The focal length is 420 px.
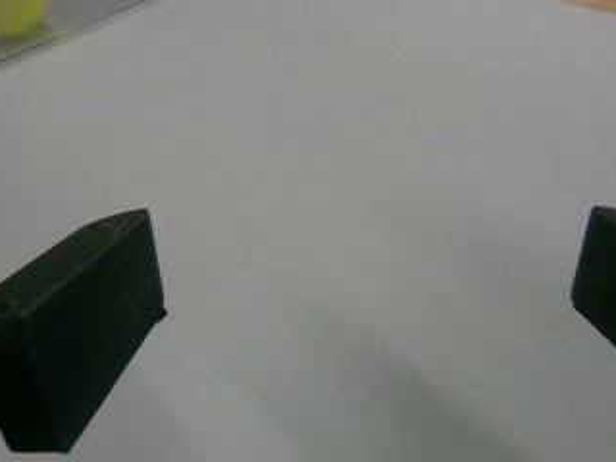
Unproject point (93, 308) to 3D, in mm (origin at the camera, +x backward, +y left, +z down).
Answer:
(-71, 35, 13)

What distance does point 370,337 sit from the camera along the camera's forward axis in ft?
0.51

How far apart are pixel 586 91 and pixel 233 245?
21.2 centimetres

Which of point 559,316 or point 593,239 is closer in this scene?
point 593,239

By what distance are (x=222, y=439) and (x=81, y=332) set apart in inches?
3.55

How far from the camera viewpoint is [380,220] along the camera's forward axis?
19.0 centimetres

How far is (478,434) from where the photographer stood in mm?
130

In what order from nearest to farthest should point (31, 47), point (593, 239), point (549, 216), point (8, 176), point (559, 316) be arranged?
point (593, 239)
point (559, 316)
point (549, 216)
point (8, 176)
point (31, 47)

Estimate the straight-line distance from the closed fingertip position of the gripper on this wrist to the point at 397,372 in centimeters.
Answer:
5.6

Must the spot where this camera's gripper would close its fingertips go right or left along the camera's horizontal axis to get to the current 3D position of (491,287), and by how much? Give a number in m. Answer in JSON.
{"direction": "right", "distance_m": 0.057}

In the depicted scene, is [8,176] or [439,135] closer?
[439,135]

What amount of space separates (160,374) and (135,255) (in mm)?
92

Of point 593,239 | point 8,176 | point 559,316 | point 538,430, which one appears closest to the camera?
point 593,239

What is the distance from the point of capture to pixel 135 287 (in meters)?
0.08

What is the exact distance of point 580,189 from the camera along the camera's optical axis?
0.18 metres

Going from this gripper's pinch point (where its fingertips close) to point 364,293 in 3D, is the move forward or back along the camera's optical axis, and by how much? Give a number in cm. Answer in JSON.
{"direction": "forward", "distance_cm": 5.7}

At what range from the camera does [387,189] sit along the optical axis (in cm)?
20.2

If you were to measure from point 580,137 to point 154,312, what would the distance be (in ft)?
0.70

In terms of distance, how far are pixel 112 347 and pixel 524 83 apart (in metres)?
0.26

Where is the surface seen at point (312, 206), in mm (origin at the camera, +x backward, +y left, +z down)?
(-202, -3, -12)

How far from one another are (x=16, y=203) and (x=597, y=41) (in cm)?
35.8

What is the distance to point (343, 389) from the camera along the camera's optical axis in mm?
145

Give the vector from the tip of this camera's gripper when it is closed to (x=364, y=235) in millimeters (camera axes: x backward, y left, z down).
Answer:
(-75, -9, -6)

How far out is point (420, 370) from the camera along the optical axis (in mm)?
145

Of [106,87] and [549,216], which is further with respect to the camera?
[106,87]

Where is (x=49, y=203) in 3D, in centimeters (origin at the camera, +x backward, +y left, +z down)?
(-22.7, 13.5, -1.5)

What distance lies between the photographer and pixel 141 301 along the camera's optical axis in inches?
3.34
